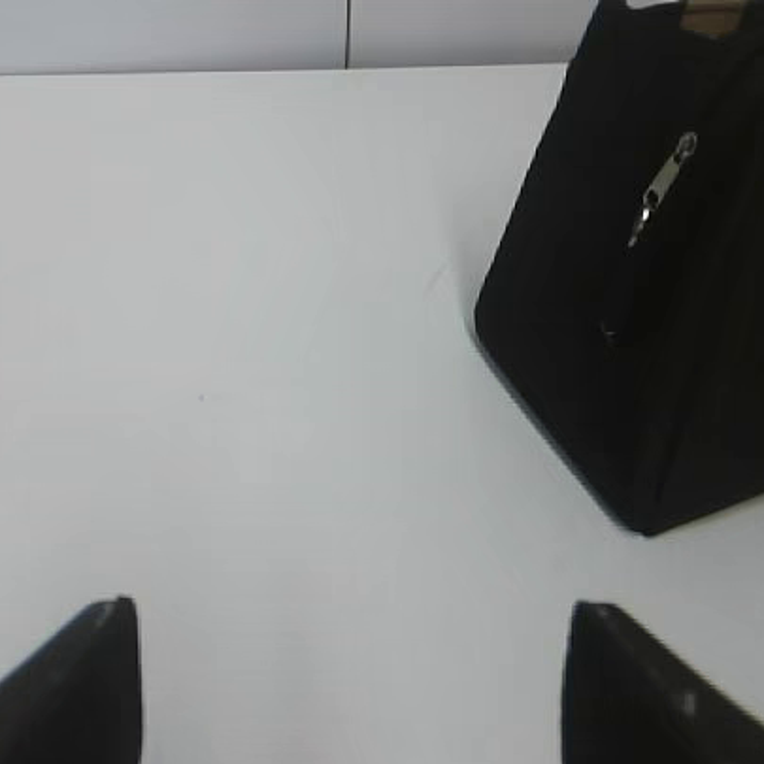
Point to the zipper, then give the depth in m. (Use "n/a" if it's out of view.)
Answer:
(x=632, y=265), 0.36 m
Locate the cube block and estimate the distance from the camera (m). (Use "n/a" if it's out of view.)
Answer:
n/a
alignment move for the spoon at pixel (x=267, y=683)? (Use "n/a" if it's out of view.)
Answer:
n/a
